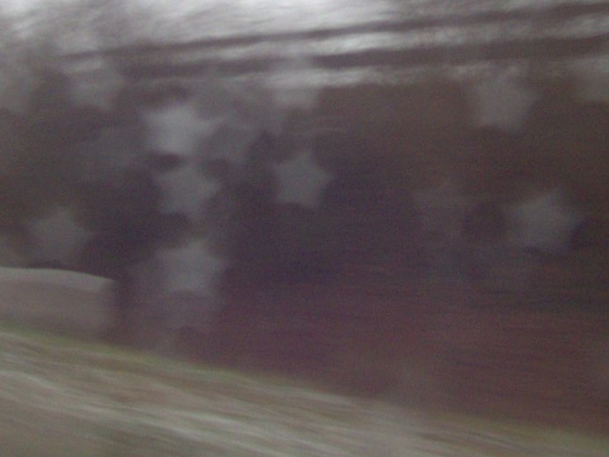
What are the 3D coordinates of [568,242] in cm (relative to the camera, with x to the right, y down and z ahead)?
(261, 13, 896)

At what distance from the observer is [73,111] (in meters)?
12.5

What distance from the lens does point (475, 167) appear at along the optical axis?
28.4 ft

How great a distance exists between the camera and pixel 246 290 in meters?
10.4

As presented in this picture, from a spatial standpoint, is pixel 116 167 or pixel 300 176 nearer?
pixel 300 176

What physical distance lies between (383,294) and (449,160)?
5.17 feet

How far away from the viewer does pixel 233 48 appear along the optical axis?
429 inches

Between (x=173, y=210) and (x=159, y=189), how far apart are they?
120 centimetres

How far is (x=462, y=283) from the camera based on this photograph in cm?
911

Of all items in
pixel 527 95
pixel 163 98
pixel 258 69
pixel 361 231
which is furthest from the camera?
pixel 163 98

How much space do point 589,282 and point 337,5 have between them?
472cm

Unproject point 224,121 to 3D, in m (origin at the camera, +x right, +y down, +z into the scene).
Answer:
(-0.99, -1.30, 10.78)

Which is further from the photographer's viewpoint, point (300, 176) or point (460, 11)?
point (300, 176)

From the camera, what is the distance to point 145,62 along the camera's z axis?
11778mm

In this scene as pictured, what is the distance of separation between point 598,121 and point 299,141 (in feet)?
14.8

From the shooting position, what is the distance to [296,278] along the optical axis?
33.5 feet

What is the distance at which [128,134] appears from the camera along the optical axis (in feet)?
38.3

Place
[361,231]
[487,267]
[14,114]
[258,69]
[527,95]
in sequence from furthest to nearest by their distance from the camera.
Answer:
[14,114], [258,69], [361,231], [487,267], [527,95]

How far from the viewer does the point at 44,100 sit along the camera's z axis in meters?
13.0

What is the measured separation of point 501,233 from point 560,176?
0.99 m

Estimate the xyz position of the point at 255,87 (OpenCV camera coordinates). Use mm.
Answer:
(-619, -1705, 10737)

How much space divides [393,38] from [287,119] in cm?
170

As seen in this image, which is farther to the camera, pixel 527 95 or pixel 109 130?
pixel 109 130
